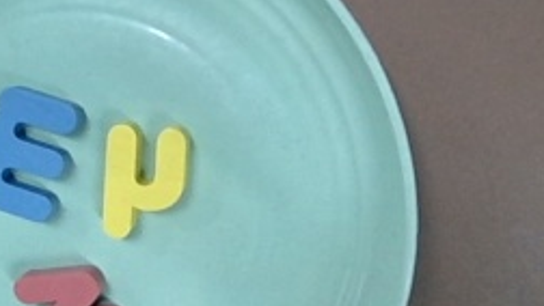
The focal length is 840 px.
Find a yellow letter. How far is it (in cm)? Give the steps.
Pixel: (128, 197)
Edge pixels: (104, 179), (186, 184)
Apparent size = √((186 − 104)² + (184 − 179)²) = 82 px
Physical size ≈ 2.4 cm
Depth = focal length × physical size / apparent size = 840 × 2.4 / 82 = 24.6 cm
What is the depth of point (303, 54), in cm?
24.2
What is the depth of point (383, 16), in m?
0.25
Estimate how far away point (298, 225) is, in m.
0.25
